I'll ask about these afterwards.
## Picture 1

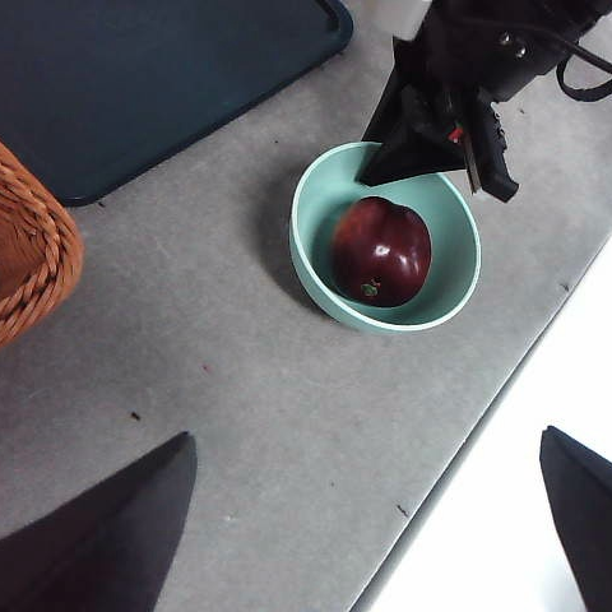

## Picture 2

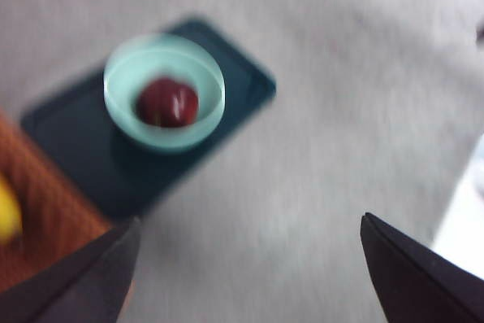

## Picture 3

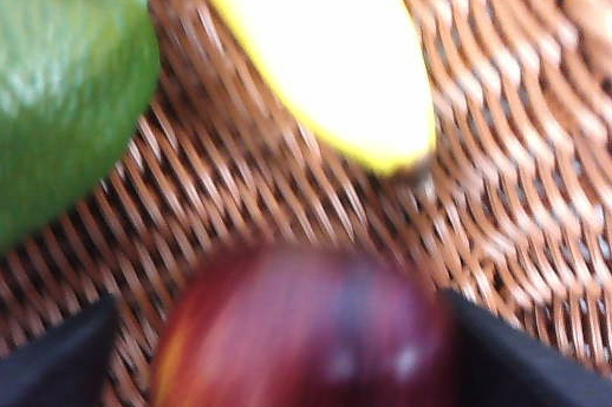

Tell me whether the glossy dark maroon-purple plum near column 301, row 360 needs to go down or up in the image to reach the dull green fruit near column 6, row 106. Up
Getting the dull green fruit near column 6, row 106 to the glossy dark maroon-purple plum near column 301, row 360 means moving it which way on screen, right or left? Right
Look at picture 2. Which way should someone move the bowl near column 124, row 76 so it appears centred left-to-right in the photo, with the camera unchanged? Right
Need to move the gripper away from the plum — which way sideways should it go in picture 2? Right
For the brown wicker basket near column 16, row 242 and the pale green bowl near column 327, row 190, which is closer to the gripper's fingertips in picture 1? The brown wicker basket
